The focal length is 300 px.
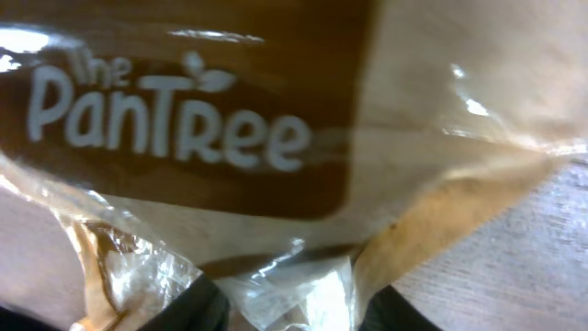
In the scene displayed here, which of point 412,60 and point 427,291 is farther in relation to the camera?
point 427,291

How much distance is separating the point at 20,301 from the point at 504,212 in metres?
0.400

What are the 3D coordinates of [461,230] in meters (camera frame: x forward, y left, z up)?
(0.072, -0.041, -0.016)

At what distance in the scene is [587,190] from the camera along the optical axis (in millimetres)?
61

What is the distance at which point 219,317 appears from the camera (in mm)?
70

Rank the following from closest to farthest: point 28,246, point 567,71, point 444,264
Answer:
1. point 567,71
2. point 444,264
3. point 28,246

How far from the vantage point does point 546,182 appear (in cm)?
6.3

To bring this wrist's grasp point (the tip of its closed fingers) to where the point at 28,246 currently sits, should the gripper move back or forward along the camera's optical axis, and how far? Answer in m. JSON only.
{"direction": "forward", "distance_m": 0.100}

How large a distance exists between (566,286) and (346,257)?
0.185 ft

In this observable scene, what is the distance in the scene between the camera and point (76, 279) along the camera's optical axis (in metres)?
0.201

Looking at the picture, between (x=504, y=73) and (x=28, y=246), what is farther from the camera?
(x=28, y=246)

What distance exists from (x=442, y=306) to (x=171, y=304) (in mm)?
83

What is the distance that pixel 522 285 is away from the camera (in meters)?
0.080

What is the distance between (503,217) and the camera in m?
0.071

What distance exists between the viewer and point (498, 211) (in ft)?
0.227

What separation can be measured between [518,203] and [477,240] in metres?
0.015

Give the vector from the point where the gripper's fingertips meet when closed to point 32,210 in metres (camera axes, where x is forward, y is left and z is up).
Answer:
(0.065, 0.140, 0.010)

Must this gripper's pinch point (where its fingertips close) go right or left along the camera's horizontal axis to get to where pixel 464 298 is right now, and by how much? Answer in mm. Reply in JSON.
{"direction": "right", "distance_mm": 53}

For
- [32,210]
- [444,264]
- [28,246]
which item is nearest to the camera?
[444,264]

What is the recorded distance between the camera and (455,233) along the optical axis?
0.073m

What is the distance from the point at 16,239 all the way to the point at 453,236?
0.254 m

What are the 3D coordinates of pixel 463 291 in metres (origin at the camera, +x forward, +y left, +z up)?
(0.089, -0.052, -0.038)

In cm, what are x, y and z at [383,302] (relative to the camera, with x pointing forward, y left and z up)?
(6.4, -2.0, -3.0)

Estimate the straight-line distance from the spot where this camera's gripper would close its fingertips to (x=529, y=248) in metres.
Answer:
0.065

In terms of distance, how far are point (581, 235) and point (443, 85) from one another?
0.049 meters

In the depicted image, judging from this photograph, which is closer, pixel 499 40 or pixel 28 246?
pixel 499 40

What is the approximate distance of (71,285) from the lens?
0.693ft
